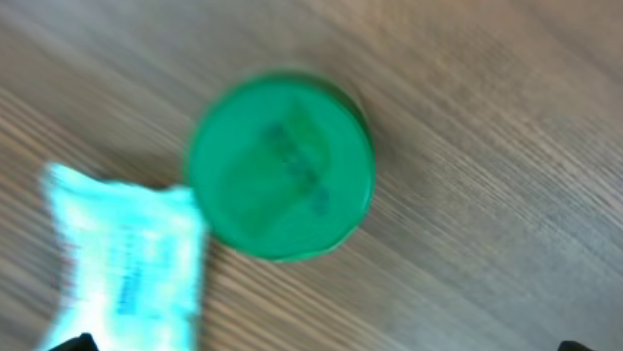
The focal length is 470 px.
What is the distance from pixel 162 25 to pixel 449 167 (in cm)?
16.0

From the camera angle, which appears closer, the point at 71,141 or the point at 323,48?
the point at 323,48

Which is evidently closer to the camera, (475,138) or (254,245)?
(254,245)

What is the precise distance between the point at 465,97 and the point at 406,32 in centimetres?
4.4

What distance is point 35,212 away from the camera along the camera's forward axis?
10.49 inches

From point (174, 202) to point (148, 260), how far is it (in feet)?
0.107

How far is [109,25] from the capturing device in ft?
0.763

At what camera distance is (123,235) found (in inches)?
8.98

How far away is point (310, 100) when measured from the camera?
15.4cm

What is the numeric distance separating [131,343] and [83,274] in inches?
1.96

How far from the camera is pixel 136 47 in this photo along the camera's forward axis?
0.235 meters

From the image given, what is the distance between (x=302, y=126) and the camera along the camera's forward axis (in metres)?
0.157

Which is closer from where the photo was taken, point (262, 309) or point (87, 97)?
point (87, 97)

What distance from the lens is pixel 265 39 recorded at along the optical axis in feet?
0.755

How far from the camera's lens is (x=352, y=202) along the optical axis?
0.537 ft

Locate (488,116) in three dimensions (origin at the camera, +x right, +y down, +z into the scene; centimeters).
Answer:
(8.9, -2.9, 23.5)

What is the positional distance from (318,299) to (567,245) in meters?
0.143

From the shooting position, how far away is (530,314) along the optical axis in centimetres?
26.8

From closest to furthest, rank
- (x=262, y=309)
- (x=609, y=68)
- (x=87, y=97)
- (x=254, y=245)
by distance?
(x=254, y=245) → (x=609, y=68) → (x=87, y=97) → (x=262, y=309)

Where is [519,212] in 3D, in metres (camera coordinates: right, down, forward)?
(0.112, 0.020, 0.249)

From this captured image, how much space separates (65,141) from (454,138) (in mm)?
204

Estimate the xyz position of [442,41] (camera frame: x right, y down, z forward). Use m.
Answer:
(0.063, -0.064, 0.225)

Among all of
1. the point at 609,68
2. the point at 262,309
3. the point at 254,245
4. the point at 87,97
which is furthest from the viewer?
the point at 262,309
